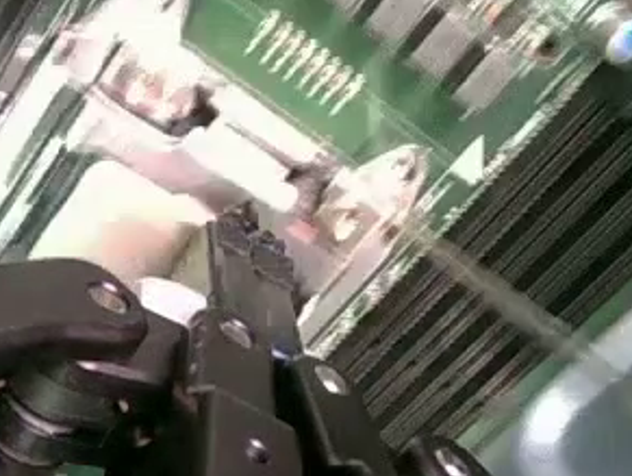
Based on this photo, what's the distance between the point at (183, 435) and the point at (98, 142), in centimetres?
6.9
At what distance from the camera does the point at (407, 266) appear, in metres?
0.179
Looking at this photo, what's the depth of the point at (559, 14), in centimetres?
16.1
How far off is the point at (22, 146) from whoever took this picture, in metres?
0.151
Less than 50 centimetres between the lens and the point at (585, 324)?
Yes.
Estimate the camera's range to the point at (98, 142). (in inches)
5.8
